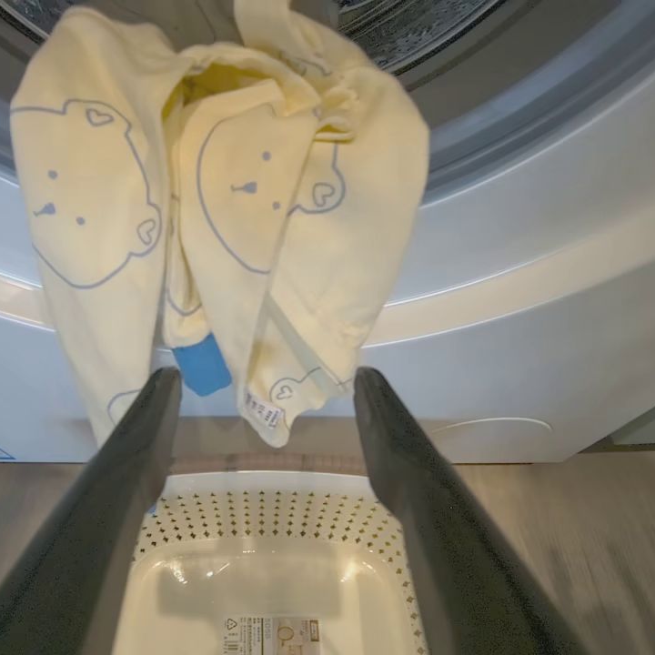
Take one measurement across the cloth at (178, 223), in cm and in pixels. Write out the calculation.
Actual span ≈ 14.5 cm
Endpoints: (29, 223), (411, 223)
Span in the image = 411 − 29 = 382 px
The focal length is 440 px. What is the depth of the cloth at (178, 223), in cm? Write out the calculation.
Depth = focal length × actual span / span in the image = 440 × 14.5 / 382 = 16.7 cm
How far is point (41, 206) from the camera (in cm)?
16.1
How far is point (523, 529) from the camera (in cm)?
41.6
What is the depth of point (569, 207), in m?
0.184
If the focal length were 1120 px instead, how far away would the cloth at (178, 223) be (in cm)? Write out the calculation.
Depth = focal length × actual span / span in the image = 1120 × 14.5 / 382 = 42.5 cm
